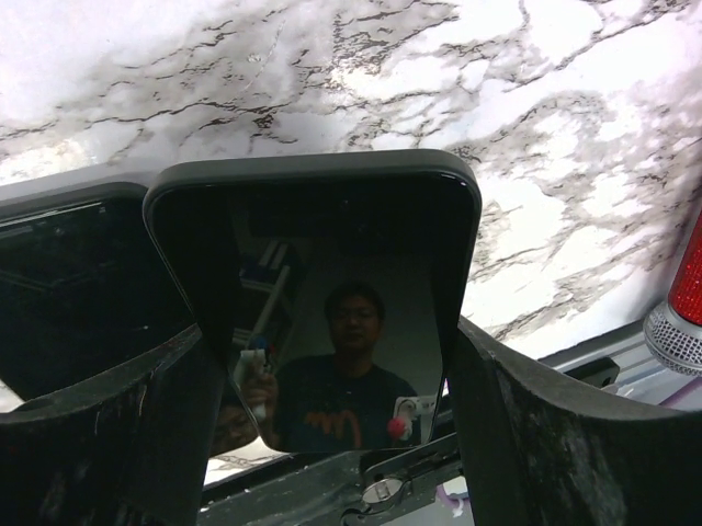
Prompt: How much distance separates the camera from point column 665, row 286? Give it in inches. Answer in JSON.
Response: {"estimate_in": 10.9}

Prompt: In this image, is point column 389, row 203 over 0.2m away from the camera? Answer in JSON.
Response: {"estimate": false}

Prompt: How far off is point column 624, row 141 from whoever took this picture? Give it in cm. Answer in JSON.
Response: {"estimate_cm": 18.7}

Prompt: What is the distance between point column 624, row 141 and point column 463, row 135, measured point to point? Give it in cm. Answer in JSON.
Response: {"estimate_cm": 8.5}

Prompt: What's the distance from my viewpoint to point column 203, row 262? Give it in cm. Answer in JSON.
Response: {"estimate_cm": 9.8}

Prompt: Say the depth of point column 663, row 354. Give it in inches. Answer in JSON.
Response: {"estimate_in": 10.6}

